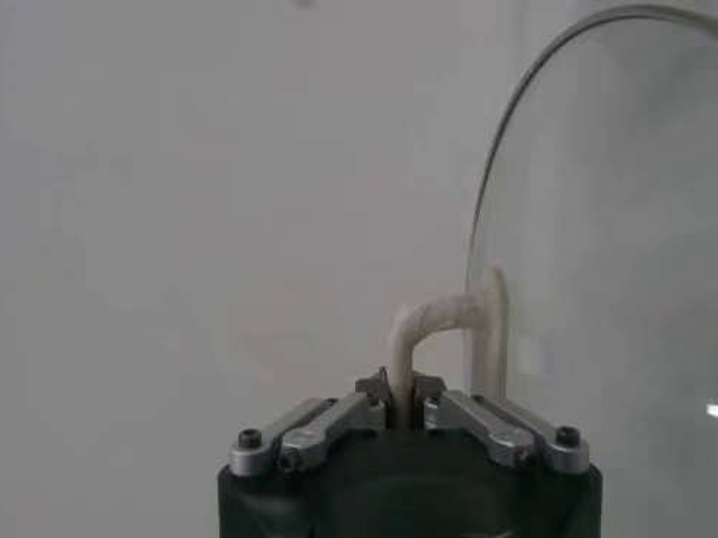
The camera sees the spot at 129,322 at a depth of 57.1cm.
A string stretched from the spot at 242,85 to the spot at 258,361 would measure 32.0cm.
The camera depth at the spot at 258,361 is 57.6cm.
From where the picture was taken, the spot at 363,281 is about 56.3cm away.
The picture puts the spot at 242,85 at a depth of 54.9cm.
Along the camera's viewing axis, the spot at 106,75 is 55.0cm out.
